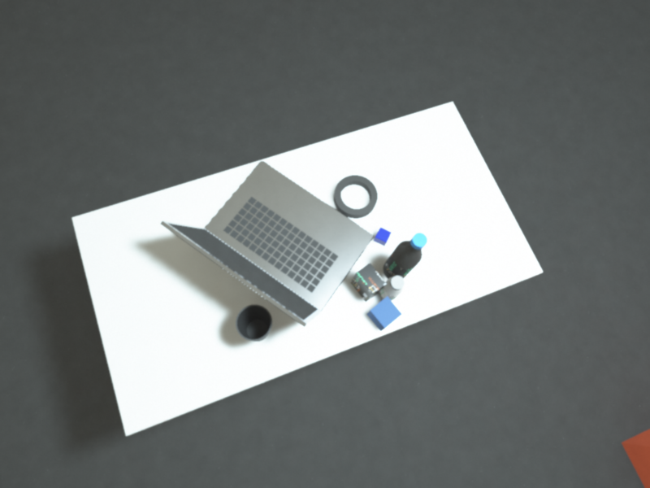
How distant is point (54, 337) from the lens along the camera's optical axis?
168.6 cm

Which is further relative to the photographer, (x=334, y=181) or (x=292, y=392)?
(x=292, y=392)

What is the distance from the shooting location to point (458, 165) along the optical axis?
4.130 feet

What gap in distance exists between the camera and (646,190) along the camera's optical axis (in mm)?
2058

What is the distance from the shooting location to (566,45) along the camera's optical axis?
227.9 centimetres

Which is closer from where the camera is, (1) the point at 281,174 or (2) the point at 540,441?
(1) the point at 281,174

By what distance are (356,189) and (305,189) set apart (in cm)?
13.3

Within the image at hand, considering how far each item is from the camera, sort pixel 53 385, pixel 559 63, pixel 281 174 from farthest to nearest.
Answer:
pixel 559 63
pixel 53 385
pixel 281 174

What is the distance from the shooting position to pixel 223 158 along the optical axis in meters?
1.955

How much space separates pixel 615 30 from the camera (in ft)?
7.647

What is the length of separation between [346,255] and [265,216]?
22.1cm

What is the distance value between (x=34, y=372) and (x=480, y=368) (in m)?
1.601

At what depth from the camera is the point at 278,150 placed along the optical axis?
1985mm

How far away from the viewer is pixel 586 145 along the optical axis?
6.918 feet

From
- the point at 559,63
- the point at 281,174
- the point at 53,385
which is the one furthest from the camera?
the point at 559,63

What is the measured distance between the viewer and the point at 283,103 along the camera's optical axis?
6.754 feet

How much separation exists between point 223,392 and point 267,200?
0.462 meters

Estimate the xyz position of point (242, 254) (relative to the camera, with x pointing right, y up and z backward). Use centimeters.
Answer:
(-19.7, -2.6, -112.5)

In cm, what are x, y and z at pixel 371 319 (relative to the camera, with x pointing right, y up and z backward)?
(10.9, -17.6, -110.3)

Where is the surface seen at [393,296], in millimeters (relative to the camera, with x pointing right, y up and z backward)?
(155, -119, -1067)

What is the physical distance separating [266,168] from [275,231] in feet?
0.561

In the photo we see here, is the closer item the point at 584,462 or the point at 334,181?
the point at 334,181

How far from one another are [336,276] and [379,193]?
0.820 feet
